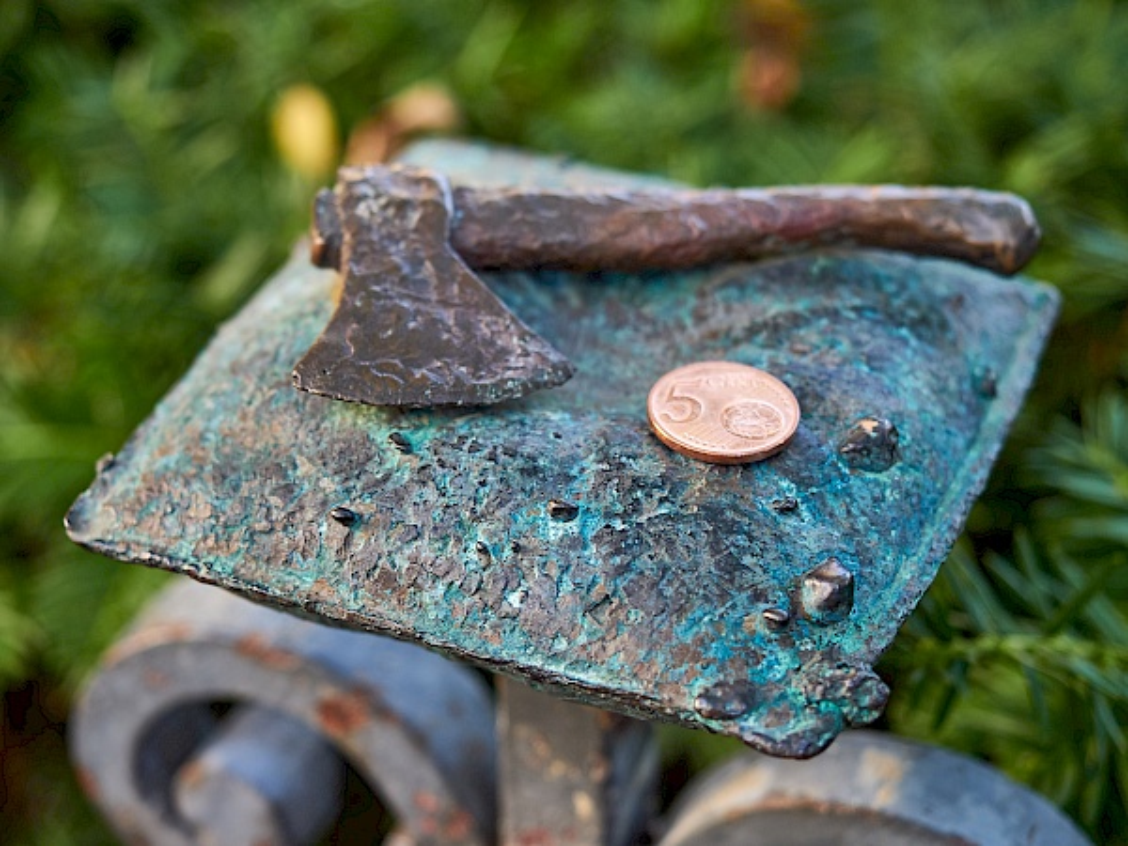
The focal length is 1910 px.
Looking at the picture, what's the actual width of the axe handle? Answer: Maybe 1.0 centimetres.
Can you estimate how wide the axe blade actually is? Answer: Close to 3.7 centimetres.
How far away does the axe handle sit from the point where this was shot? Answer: 29.4 centimetres.
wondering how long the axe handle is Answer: Probably 8.9 centimetres.
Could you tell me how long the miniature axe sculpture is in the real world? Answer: I'd guess 10.3 centimetres.
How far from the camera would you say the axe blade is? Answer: Depth: 27.2 centimetres.
